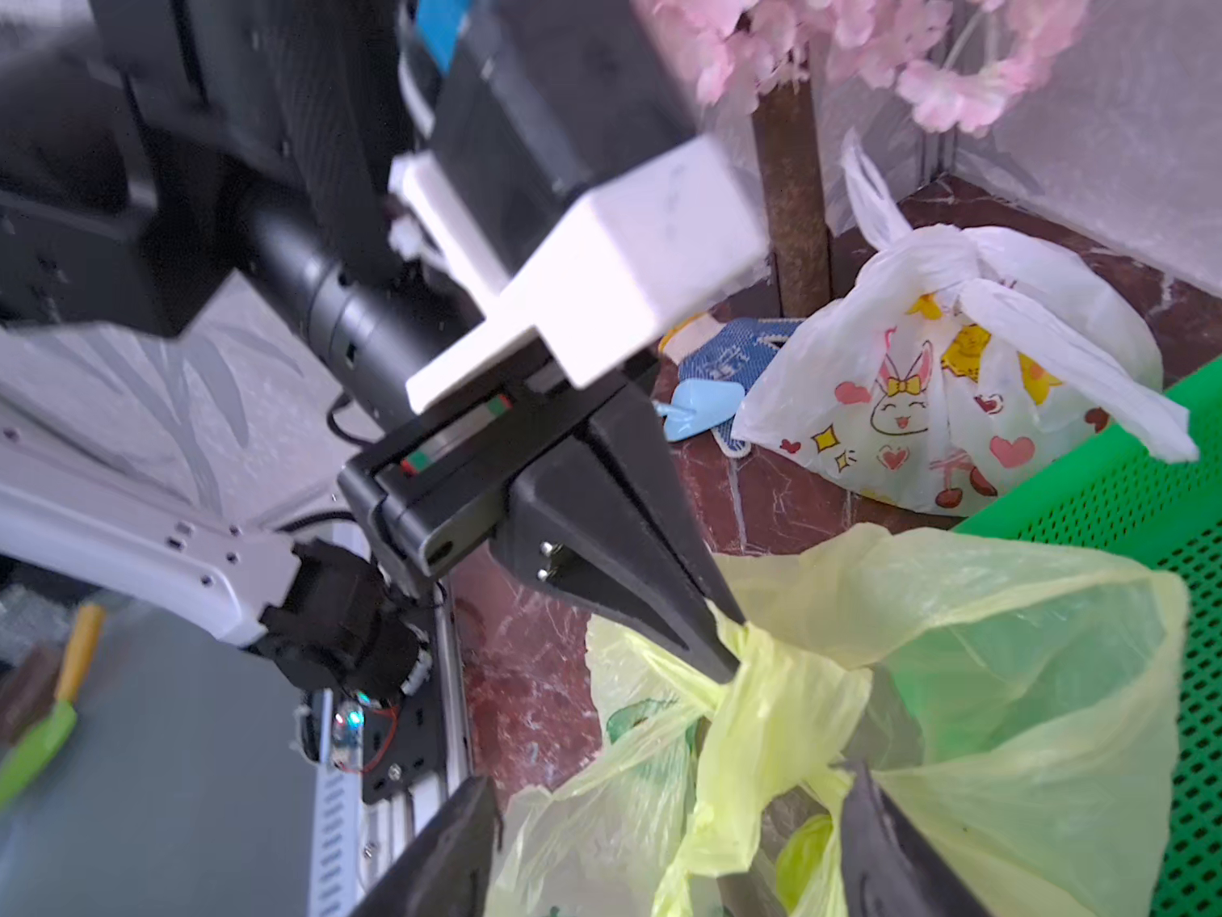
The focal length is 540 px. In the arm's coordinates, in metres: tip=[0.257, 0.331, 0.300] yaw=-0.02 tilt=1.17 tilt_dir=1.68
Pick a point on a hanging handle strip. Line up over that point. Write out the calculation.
Hanging handle strip: at (736, 805)
Where the gripper would land: (738, 854)
Offset right in the picture ≈ 0.002 m
Offset up in the picture ≈ 0.010 m
Picture right, in the arm's axes = (cos(yaw), sin(yaw)) = (cos(-0.02), sin(-0.02)) = (1.000, -0.020)
Picture up, in the arm's axes = (-sin(yaw), cos(yaw)) = (0.020, 1.000)
Move = offset right · picture right + offset up · picture up = 0.002 · (1.000, -0.020) + 0.010 · (0.020, 1.000) = (0.002, 0.010) m
New position = tip + move = (0.257, 0.331) + (0.002, 0.010) = (0.259, 0.341) m
Distance to move = √(0.002² + 0.010²) = 0.010 m
Already lined up (within 0.02 m)? 0.010 < 0.02, so yes
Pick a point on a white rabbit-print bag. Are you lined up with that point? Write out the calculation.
White rabbit-print bag: at (946, 396)
Where the gripper would land: (738, 854)
Offset right in the picture ≈ 0.141 m
Offset up in the picture ≈ 0.267 m
Picture right, in the arm's axes = (cos(yaw), sin(yaw)) = (cos(-0.02), sin(-0.02)) = (1.000, -0.020)
Picture up, in the arm's axes = (-sin(yaw), cos(yaw)) = (0.020, 1.000)
Move = offset right · picture right + offset up · picture up = 0.141 · (1.000, -0.020) + 0.267 · (0.020, 1.000) = (0.146, 0.264) m
New position = tip + move = (0.257, 0.331) + (0.146, 0.264) = (0.403, 0.595) m
Distance to move = √(0.146² + 0.264²) = 0.302 m
Lined up (within 0.02 m)? 0.302 ≥ 0.02, so no
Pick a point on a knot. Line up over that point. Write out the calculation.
Knot: at (955, 267)
Where the gripper would land: (738, 854)
Offset right in the picture ≈ 0.151 m
Offset up in the picture ≈ 0.302 m
Picture right, in the arm's axes = (cos(yaw), sin(yaw)) = (cos(-0.02), sin(-0.02)) = (1.000, -0.020)
Picture up, in the arm's axes = (-sin(yaw), cos(yaw)) = (0.020, 1.000)
Move = offset right · picture right + offset up · picture up = 0.151 · (1.000, -0.020) + 0.302 · (0.020, 1.000) = (0.157, 0.299) m
New position = tip + move = (0.257, 0.331) + (0.157, 0.299) = (0.414, 0.630) m
Distance to move = √(0.157² + 0.299²) = 0.338 m
Already lined up (within 0.02 m)? 0.338 ≥ 0.02, so no
